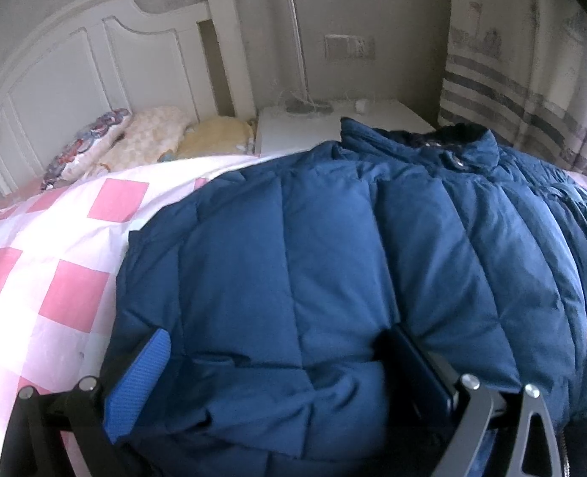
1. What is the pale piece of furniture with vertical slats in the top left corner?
It's a white headboard at the end of the bed.
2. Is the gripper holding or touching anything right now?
Its fingers are up against the blue quilted fabric, which looks bunched up around them.
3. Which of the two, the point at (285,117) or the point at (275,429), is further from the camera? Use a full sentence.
Comparing how far the point at (285,117) and the point at (275,429) are from the camera, the farther is the point at (285,117).
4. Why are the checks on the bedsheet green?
They aren't green; the checks on the sheet are pink and white.
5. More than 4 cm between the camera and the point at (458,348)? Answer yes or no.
Yes.
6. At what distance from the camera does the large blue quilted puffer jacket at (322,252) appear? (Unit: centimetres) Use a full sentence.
The z-distance from the camera to the large blue quilted puffer jacket at (322,252) is 11.8 cm.
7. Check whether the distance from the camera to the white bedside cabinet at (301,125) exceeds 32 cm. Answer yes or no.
Yes.
